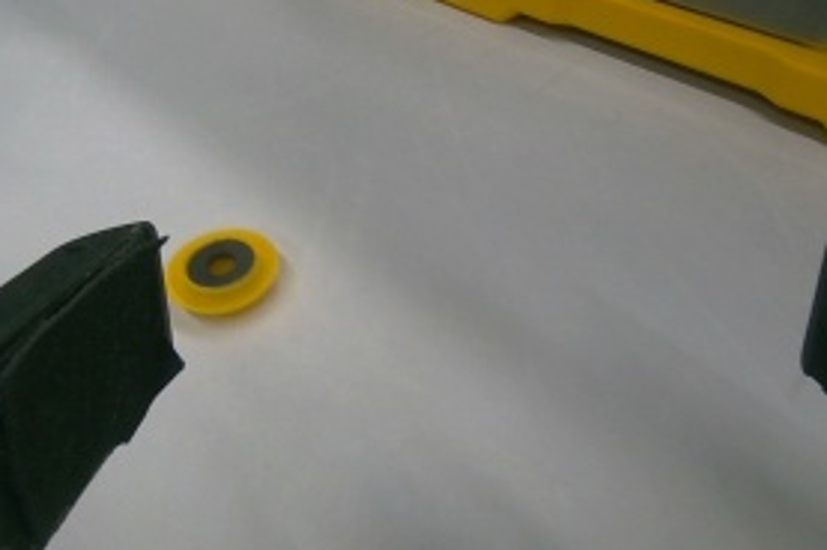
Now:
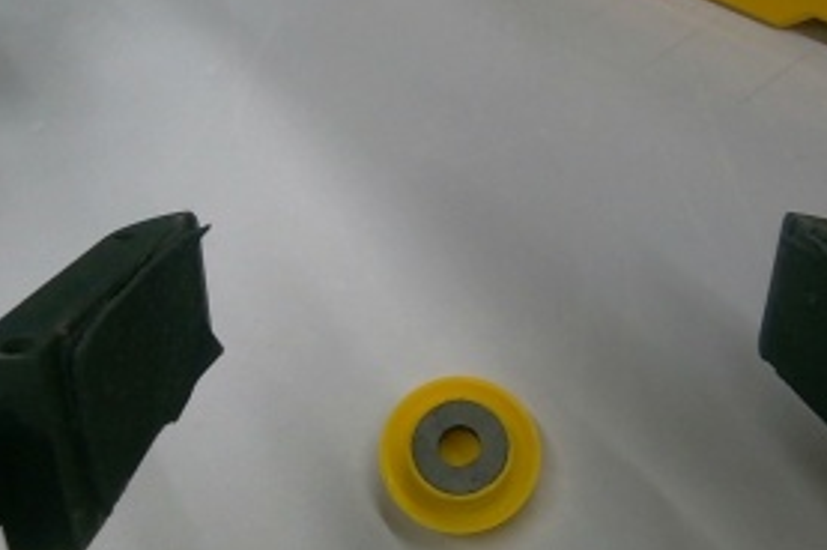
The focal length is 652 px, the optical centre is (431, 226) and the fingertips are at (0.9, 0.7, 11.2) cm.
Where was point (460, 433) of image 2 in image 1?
[223, 258]
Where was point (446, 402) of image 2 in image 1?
[215, 240]
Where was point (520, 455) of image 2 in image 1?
[263, 265]
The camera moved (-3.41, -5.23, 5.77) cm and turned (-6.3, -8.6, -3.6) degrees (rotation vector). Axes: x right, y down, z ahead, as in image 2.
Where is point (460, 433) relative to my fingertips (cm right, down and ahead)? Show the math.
Match in image 1: (223, 258)
Lens distortion: small
Without the rotation = (223, 258) rotated by (6.3, 8.6, 3.6) degrees = (327, 177)
Shift in y = 177 - 433 = -256 px
Pixels from centre = 177 - 226 = -49 px
Depth = (focal length × move down - pixels from centre × move ahead) / shift = (652 × (-5.23) - (-49) × 5.77) / (-256) = (-3409.96 - (-282.73)) / (-256) = -3127.23 / (-256) = 12.2 cm
Right of the camera = (x - centre x) × depth / focal length = (460 - 431) × 12.2 / 652 = 0.5 cm
Down from the camera = (y - centre y) × depth / focal length = (433 - 226) × 12.2 / 652 = 3.9 cm
Offset = (right, down, depth) - fingertips = (0.5, 3.9, 12.2) - (0.9, 0.7, 11.2) = (-0.4, 3.2, 1.0) cm
Between the fingers? no
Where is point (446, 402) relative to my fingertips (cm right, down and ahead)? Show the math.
Match in image 1: (215, 240)
Lens distortion: small
Without the rotation = (215, 240) rotated by (6.3, 8.6, 3.6) degrees = (320, 159)
Shift in y = 159 - 402 = -243 px
Pixels from centre = 159 - 226 = -67 px
Depth = (focal length × move down - pixels from centre × move ahead) / shift = (652 × (-5.23) - (-67) × 5.77) / (-243) = (-3409.96 - (-386.59)) / (-243) = -3023.37 / (-243) = 12.4 cm
Right of the camera = (x - centre x) × depth / focal length = (446 - 431) × 12.4 / 652 = 0.3 cm
Down from the camera = (y - centre y) × depth / focal length = (402 - 226) × 12.4 / 652 = 3.3 cm
Offset = (right, down, depth) - fingertips = (0.3, 3.3, 12.4) - (0.9, 0.7, 11.2) = (-0.6, 2.6, 1.2) cm
Between the fingers? no
